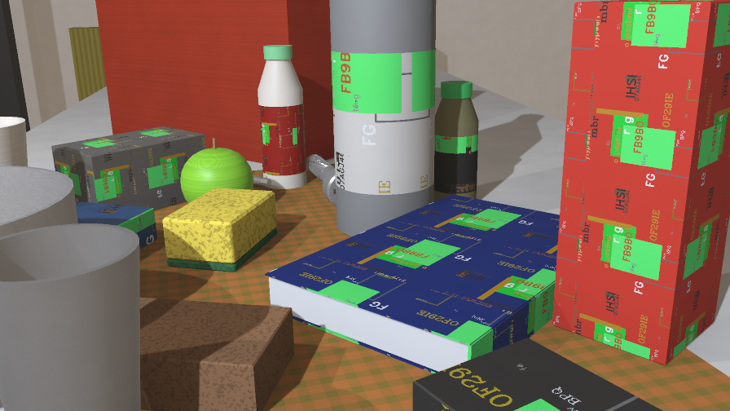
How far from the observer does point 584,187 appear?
38.8 cm

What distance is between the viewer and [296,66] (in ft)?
2.597

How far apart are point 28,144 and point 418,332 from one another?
2.687ft

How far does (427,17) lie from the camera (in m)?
0.541

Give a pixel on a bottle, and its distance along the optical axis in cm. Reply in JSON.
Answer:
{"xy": [282, 120], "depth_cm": 71.5}

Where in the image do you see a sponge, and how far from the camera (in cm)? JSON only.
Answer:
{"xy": [220, 229], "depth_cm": 50.8}

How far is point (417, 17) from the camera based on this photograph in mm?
533

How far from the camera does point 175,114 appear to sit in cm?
93.5

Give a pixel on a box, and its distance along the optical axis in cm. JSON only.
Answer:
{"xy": [212, 354], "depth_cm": 33.8}

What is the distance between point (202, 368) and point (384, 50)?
0.298 metres

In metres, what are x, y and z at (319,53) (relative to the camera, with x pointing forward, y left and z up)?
(0.820, 0.054, 0.183)

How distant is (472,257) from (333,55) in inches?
8.24

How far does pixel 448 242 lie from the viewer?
49.8cm

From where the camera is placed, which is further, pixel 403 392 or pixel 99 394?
pixel 403 392

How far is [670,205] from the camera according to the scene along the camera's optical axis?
35.5cm

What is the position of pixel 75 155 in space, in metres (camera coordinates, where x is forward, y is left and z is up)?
(0.631, 0.268, 0.046)

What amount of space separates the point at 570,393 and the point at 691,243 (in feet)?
0.411

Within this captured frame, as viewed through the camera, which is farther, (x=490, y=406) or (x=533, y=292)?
(x=533, y=292)

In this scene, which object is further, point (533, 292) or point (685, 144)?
point (533, 292)

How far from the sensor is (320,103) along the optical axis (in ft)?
2.745
